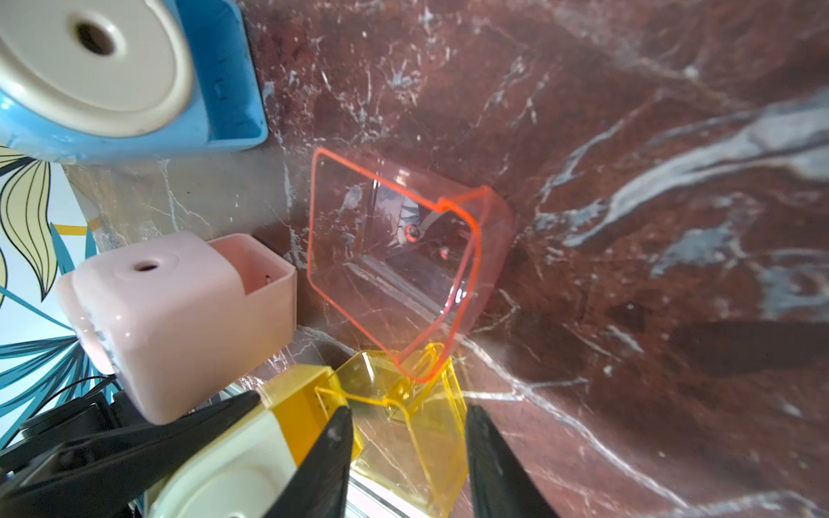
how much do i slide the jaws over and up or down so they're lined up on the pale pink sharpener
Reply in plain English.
Adjust 9.3 cm to the left and 1.7 cm up.
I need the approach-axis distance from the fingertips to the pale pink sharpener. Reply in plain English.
The pale pink sharpener is 3.3 cm ahead.
